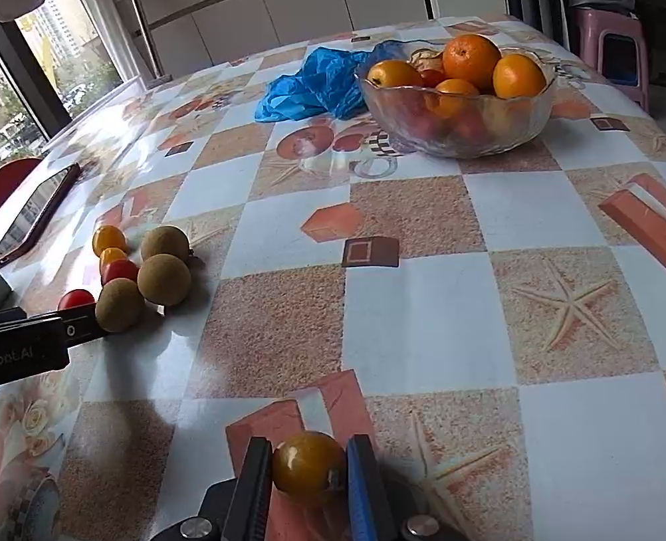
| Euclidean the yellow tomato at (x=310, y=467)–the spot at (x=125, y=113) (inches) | 24.5 |
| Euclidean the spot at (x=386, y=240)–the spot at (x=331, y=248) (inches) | 1.0 |
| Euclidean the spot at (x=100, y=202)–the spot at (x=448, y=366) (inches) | 12.7 |
